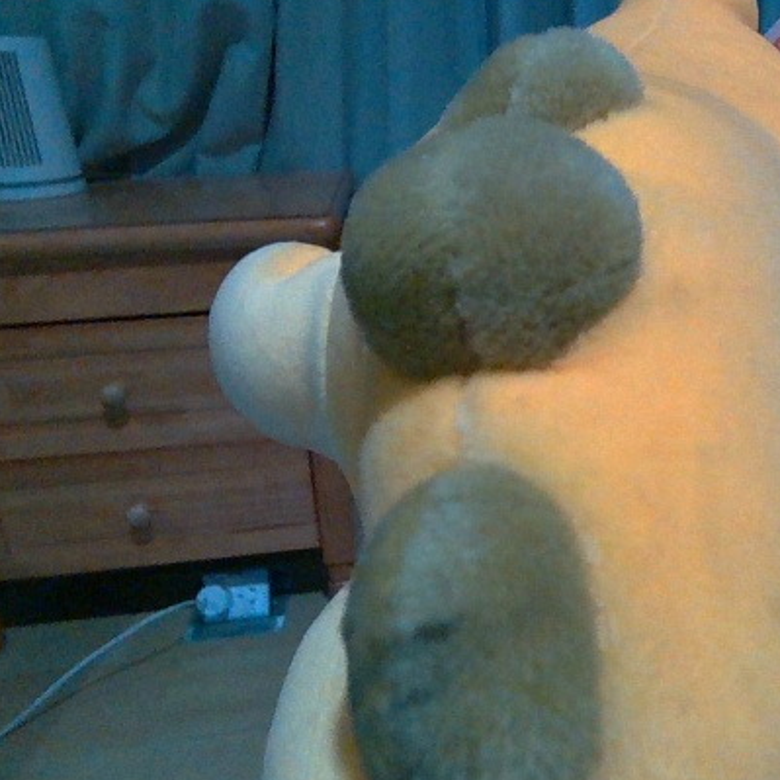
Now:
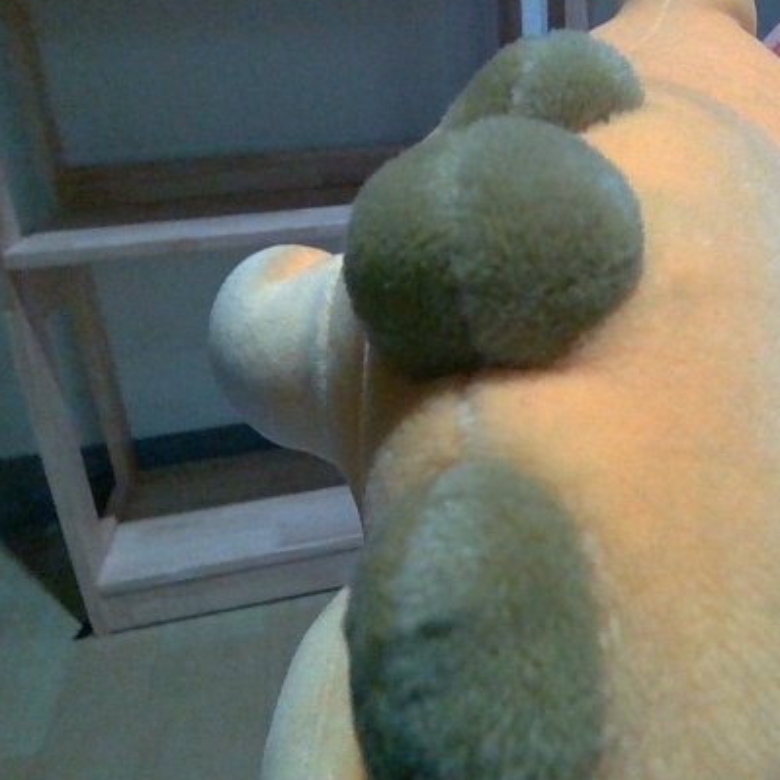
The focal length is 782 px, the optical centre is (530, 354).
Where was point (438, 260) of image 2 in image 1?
moved
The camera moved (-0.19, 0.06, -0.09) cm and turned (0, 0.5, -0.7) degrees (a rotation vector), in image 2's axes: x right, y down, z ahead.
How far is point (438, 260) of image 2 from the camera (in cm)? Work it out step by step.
Same point in image 1: it moved, so can't triangulate
Estimated depth ~ 6.1 cm
